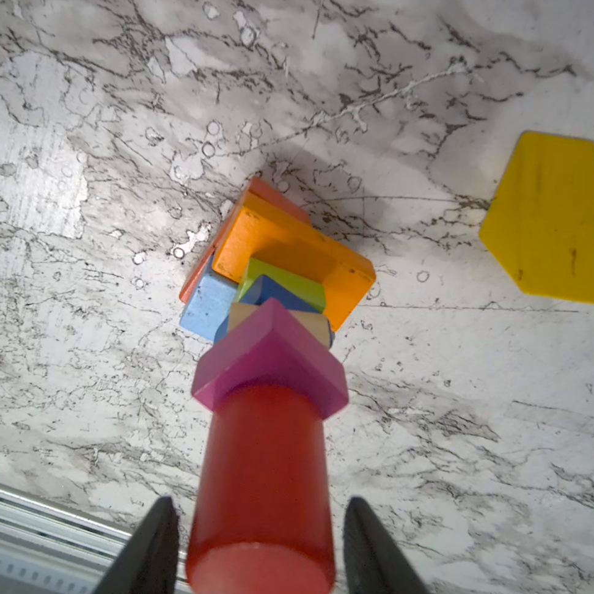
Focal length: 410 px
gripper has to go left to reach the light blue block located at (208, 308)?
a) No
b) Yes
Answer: b) Yes
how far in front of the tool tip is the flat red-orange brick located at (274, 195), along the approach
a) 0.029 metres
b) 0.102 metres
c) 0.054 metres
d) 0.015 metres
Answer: b) 0.102 metres
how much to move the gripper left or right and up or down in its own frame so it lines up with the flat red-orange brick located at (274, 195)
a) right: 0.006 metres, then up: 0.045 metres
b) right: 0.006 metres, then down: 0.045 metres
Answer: a) right: 0.006 metres, then up: 0.045 metres
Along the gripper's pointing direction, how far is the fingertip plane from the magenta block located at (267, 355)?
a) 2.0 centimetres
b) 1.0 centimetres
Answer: a) 2.0 centimetres
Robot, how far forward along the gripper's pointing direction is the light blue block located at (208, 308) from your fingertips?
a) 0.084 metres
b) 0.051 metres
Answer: a) 0.084 metres
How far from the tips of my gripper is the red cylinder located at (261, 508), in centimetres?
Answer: 2.6 centimetres.
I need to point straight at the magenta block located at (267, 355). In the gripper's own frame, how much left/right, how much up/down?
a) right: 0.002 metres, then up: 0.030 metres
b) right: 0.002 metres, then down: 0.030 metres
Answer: a) right: 0.002 metres, then up: 0.030 metres
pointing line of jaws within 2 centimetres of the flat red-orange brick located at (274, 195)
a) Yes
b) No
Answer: b) No
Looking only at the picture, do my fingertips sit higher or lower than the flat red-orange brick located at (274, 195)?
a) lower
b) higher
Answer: a) lower
